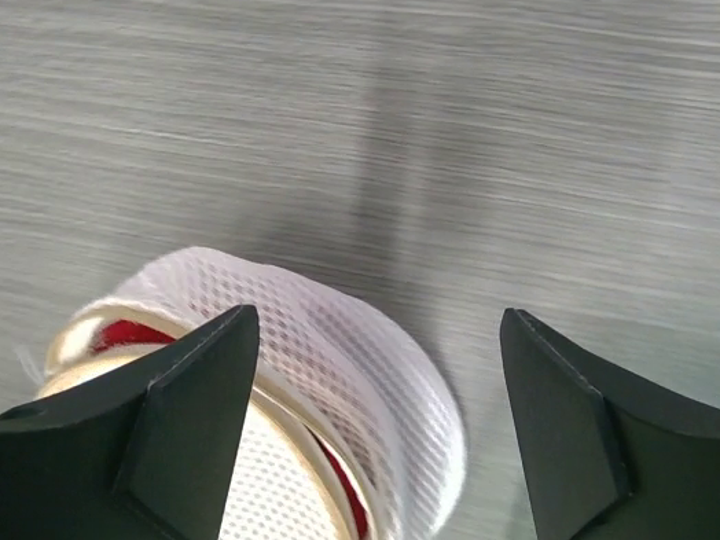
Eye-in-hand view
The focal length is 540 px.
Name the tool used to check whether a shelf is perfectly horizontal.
A spirit level
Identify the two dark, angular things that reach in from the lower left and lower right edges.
Gripper fingers
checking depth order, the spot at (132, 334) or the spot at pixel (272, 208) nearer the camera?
spot at (132, 334)
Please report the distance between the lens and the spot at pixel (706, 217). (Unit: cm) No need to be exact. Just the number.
22
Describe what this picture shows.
Two black gripper fingers are above a streaked grey surface, with a pale mesh-textured item with gold-toned edging and bits of red at the lower left.
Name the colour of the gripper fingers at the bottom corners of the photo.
Black
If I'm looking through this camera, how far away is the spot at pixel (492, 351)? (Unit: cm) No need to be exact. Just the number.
26
